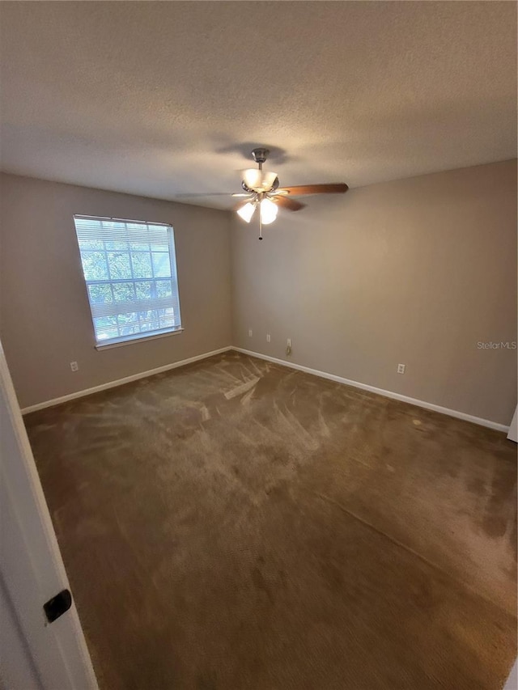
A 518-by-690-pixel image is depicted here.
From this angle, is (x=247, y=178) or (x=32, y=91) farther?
(x=247, y=178)

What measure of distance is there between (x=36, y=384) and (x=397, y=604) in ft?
11.3

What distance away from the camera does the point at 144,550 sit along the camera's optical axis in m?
1.50

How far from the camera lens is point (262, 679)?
1.04m

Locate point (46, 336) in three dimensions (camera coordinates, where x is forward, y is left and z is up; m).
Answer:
(2.80, 2.21, 0.08)

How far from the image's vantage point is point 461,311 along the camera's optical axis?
252 centimetres

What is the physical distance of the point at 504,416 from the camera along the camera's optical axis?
2.48 meters

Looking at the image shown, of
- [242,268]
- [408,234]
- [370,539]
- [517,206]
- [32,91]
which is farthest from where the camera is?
[242,268]

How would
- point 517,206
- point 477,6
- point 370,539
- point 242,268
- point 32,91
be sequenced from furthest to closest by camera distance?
point 242,268 → point 517,206 → point 370,539 → point 32,91 → point 477,6

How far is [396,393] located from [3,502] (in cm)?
331

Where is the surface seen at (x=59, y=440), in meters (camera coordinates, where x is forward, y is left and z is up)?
(2.37, 1.76, -0.84)

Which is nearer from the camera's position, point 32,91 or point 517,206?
point 32,91

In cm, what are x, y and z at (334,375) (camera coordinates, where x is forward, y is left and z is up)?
(353, -99, -40)

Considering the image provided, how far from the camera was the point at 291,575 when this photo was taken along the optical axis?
1.38 metres

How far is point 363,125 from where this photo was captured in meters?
1.57

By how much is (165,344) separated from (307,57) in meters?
3.34

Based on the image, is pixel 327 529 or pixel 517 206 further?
pixel 517 206

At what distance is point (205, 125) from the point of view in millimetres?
1568

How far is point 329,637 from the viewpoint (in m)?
1.15

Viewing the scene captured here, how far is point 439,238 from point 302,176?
1.40m

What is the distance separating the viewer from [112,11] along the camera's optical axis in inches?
34.1

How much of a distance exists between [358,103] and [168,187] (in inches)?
82.5

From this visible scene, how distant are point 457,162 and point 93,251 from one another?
3.55m
